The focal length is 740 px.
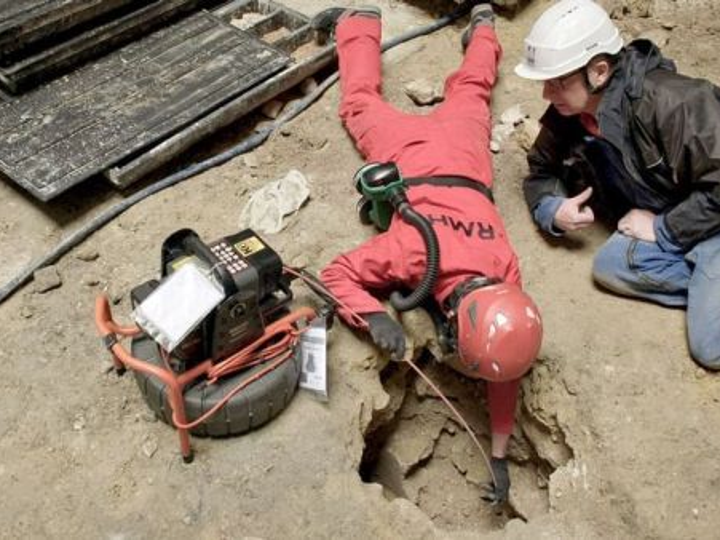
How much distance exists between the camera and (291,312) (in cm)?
239

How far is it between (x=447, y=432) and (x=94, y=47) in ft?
7.85

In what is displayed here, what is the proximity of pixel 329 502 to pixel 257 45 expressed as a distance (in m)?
2.28

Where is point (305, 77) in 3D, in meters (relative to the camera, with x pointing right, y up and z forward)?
(-0.26, 0.93, 3.58)

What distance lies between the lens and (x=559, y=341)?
2615 millimetres

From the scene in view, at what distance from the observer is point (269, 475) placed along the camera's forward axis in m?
2.25

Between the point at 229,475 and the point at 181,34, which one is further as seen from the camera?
the point at 181,34

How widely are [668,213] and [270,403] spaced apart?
1498mm

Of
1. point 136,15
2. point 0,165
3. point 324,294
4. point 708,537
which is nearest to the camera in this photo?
point 708,537

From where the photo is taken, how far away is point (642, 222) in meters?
2.65

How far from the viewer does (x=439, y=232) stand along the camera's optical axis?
262 centimetres

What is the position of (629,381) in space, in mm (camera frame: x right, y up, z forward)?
(906, -373, 2480)

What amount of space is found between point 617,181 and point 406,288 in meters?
0.86

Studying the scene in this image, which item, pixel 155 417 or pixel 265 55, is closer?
pixel 155 417

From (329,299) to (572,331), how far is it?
0.88 m

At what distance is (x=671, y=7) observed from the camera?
376cm

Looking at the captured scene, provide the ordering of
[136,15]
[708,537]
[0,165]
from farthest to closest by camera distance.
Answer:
[136,15], [0,165], [708,537]

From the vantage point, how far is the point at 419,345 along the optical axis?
2.68m

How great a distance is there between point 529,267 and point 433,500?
107 cm

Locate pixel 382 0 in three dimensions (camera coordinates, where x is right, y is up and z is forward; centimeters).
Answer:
(13, 151, 417)

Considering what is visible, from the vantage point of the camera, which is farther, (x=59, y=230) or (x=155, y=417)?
(x=59, y=230)

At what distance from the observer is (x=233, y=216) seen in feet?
10.0

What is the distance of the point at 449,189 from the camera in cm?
280
